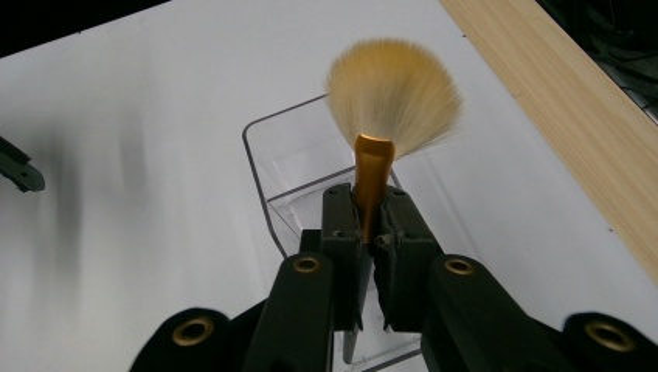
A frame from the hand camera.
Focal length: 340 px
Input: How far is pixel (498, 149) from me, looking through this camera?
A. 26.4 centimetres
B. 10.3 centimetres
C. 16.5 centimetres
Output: A. 26.4 centimetres
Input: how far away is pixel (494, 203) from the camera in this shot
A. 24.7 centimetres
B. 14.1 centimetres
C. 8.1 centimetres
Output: A. 24.7 centimetres
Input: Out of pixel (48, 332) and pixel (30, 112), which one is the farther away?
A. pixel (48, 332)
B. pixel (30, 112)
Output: B. pixel (30, 112)
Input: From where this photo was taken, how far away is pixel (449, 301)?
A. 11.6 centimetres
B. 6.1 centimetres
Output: B. 6.1 centimetres
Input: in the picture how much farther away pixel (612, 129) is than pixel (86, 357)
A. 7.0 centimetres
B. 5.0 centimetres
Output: B. 5.0 centimetres
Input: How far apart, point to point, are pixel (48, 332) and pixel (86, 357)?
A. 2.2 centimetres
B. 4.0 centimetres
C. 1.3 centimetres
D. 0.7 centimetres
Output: B. 4.0 centimetres
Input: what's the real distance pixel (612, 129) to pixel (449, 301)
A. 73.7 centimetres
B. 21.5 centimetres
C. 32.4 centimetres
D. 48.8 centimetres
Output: C. 32.4 centimetres
